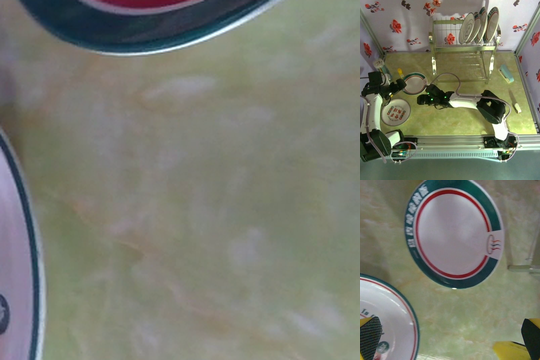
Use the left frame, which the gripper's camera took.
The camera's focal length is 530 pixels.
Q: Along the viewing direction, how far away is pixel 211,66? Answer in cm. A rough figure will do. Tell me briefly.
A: Measured from the camera, pixel 211,66 is 18 centimetres away.
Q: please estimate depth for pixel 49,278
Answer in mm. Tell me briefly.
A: The estimated depth of pixel 49,278 from the camera is 218 millimetres.
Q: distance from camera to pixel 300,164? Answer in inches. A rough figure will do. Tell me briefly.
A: The camera is separated from pixel 300,164 by 6 inches.
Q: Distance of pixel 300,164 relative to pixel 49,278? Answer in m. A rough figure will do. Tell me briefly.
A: Measured in 3D, the distance from pixel 49,278 to pixel 300,164 is 0.12 metres.
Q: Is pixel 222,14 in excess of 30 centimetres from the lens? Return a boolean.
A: false
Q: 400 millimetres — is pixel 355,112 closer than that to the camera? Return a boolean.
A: true
